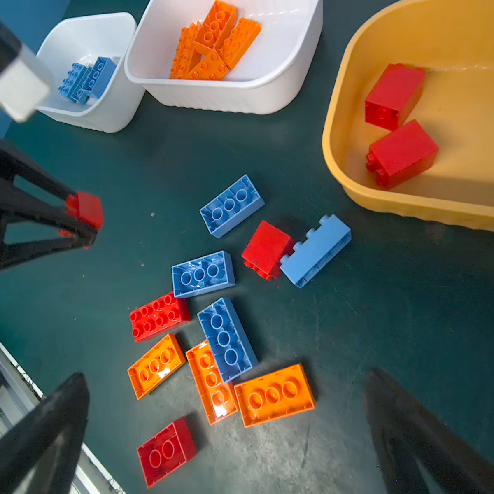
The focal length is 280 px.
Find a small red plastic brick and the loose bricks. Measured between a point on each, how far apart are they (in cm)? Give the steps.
Small red plastic brick: pixel (85, 209), depth ≈ 21.9 cm
Loose bricks: pixel (273, 396), depth ≈ 24.4 cm
Offset in the image plane ≈ 21.6 cm
Depth offset = 24.4 - 21.9 = 2.5 cm
Straight-line distance = √(offset in the image plane² + depth offset²) = √(21.6² + 2.5²) = 21.7 cm
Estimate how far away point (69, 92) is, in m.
0.500
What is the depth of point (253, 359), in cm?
25.5
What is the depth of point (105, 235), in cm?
39.8
